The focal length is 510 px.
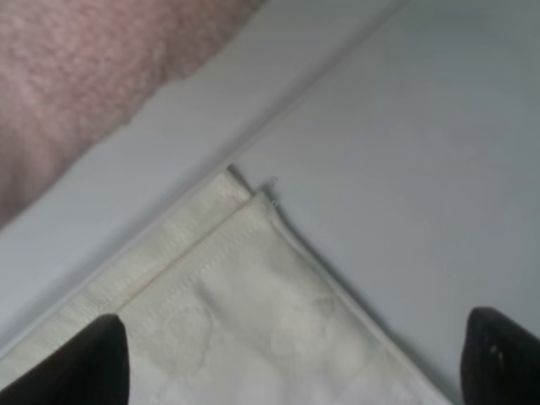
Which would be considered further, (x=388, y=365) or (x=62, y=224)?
(x=388, y=365)

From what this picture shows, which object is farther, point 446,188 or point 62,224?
point 446,188

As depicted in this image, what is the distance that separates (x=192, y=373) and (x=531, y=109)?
0.232 m

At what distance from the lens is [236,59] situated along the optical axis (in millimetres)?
237

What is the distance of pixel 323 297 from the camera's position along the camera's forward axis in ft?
0.873

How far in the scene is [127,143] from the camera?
22.7cm

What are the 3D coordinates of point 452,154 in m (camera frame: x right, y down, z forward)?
(0.098, -0.026, 0.280)

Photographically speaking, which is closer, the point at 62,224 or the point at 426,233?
the point at 62,224

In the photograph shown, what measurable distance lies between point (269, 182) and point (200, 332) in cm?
7.9

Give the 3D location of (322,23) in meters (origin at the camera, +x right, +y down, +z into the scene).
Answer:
(0.025, -0.086, 0.248)

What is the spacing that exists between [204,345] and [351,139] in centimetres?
12.4

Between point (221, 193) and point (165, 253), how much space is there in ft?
0.124

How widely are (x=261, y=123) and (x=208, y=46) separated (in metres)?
0.042

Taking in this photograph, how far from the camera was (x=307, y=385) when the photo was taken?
27.0 cm

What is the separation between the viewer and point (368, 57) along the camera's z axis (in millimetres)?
258

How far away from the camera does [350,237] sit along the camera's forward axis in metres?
0.267

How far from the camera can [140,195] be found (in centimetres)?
23.1

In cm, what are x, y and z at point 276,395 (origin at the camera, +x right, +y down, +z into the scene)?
(0.3, 9.8, 26.4)

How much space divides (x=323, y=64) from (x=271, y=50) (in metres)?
0.027

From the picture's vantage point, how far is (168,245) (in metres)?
0.238

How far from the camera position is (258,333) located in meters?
0.257
